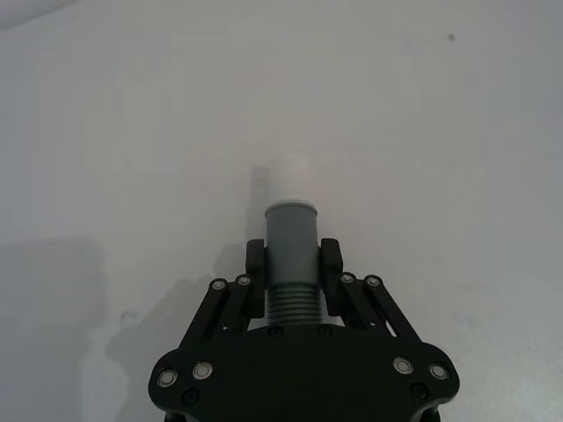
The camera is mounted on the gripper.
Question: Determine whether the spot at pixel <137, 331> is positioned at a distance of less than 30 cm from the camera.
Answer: Yes.

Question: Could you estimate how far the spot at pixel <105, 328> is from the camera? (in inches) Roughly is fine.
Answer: 7 in.

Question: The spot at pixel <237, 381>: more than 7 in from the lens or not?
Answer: No.

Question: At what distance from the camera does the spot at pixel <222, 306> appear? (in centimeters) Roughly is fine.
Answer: 14 cm.

